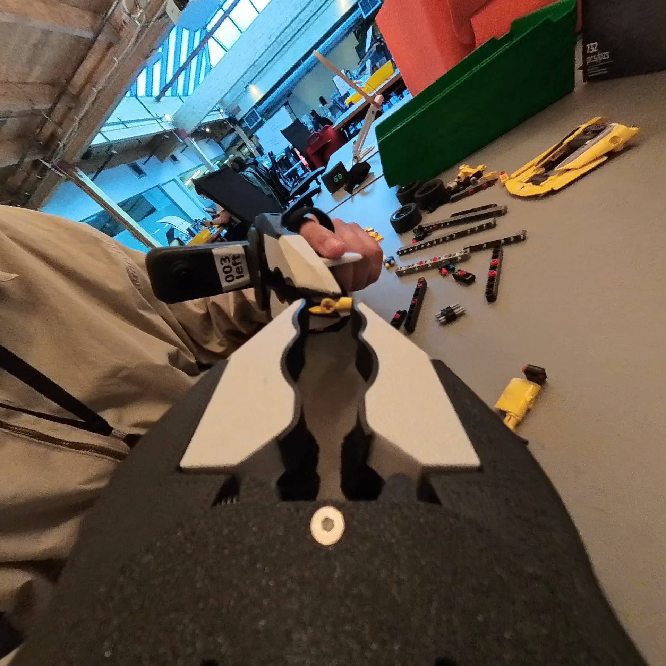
I want to know how far the yellow car shell located at (573, 155) is from the camera. Tell me briefly.
Answer:
The depth is 28.0cm.
Quick check: how far is the spot at (69, 380) from the green bin located at (487, 108)? Tell me briefly.
Answer:
Around 67.0cm, point to point.
Estimate how far from the lens the green bin located at (487, 108) is. Tell me briefly.
Answer:
The depth is 42.1cm.
For the log: distance between the spot at (273, 261) and the yellow car shell located at (573, 155)? Tell me briefly.
Answer:
About 32.1cm, straight-line.
Is the spot at (611, 387) further back in the scene than the spot at (66, 85)?
Answer:
no
Distance from camera to the spot at (273, 261): does it exceed 10cm?
Answer:
yes
Depth reading at the spot at (6, 99)? Tell me briefly.
Answer:
333.7cm from the camera.
